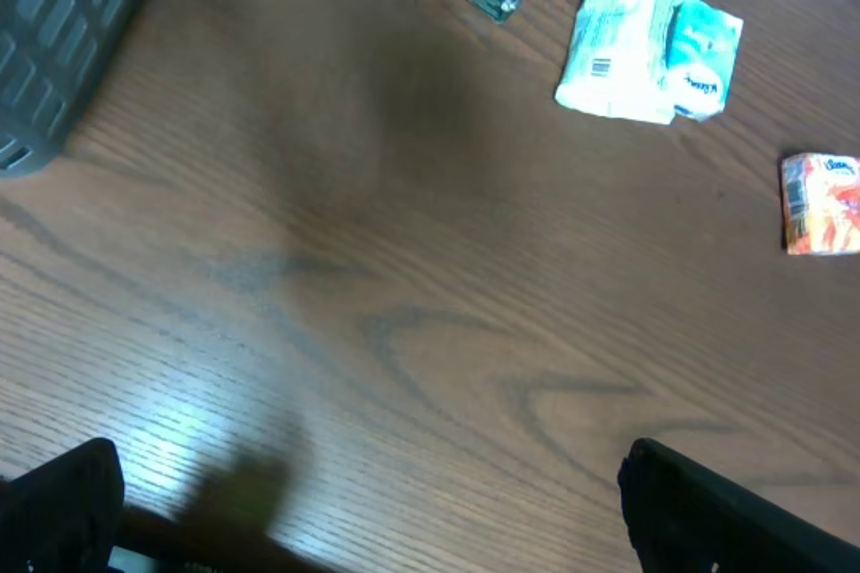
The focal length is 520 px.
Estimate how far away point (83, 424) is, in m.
0.30
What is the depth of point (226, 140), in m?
0.33
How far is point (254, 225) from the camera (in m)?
0.33
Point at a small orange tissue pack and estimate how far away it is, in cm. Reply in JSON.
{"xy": [820, 177], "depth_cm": 39.0}
